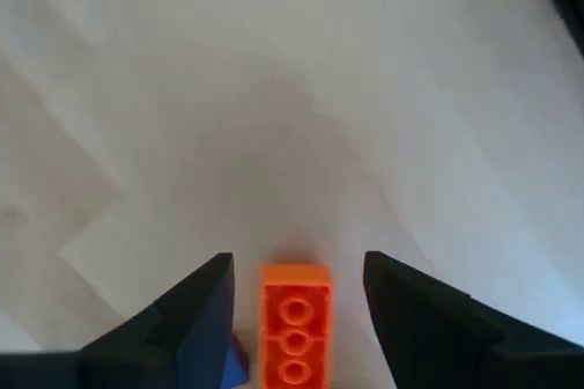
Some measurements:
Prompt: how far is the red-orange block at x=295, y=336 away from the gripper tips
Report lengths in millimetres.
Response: 56

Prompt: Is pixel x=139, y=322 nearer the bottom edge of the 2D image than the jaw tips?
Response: yes

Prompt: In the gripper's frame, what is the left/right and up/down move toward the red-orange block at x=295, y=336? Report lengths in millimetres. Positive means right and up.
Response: (1, -48)

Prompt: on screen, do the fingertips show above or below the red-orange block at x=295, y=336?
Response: above

